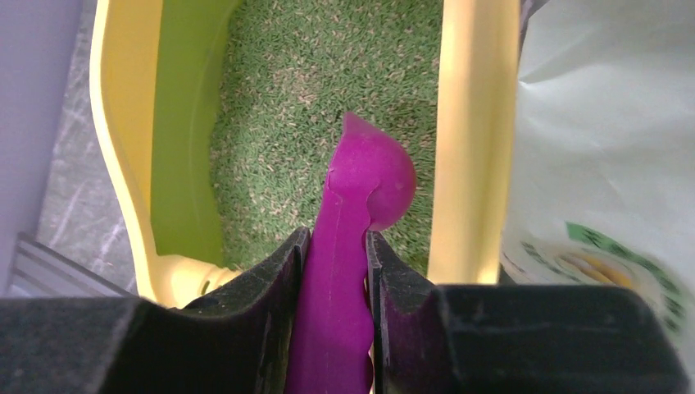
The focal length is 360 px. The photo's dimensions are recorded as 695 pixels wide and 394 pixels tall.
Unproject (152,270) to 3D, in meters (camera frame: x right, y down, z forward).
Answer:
(-0.154, 0.057, 0.268)

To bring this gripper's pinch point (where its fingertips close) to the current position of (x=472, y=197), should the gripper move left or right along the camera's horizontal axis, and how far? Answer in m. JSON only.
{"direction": "right", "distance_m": 0.064}

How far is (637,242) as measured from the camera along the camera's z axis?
87 mm

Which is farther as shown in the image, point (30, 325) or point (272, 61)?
point (272, 61)

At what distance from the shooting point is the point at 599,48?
0.070 metres

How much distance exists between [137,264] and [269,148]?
5.52 inches

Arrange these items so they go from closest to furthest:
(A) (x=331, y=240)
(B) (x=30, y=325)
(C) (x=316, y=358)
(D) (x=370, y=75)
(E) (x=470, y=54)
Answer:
1. (B) (x=30, y=325)
2. (C) (x=316, y=358)
3. (A) (x=331, y=240)
4. (E) (x=470, y=54)
5. (D) (x=370, y=75)

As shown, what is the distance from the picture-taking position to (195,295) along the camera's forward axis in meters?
0.270

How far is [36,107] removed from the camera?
1.441 feet

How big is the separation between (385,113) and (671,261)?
0.755 ft

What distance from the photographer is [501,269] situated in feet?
0.682

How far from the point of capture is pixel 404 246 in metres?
0.283

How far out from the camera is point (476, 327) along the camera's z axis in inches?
1.39

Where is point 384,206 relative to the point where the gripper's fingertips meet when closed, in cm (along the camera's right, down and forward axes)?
(2.1, -1.3, 2.5)

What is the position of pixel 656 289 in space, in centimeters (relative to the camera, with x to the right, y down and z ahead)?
(7.8, 2.4, 9.1)

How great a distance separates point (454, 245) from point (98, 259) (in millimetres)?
447

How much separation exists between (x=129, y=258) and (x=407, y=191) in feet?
1.245

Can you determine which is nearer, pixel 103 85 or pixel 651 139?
pixel 651 139

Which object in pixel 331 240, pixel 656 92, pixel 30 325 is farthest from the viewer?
pixel 331 240

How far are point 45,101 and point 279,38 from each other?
0.344m

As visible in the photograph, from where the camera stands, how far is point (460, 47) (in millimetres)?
155

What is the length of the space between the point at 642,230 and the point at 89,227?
1.751ft

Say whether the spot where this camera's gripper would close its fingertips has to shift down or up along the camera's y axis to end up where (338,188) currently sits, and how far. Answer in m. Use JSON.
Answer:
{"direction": "up", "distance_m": 0.022}

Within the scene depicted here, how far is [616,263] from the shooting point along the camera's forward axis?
0.095 metres

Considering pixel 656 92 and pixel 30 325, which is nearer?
pixel 30 325

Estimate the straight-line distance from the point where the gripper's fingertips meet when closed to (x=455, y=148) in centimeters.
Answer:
6.8

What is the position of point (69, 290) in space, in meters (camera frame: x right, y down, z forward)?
(-0.361, 0.121, 0.445)
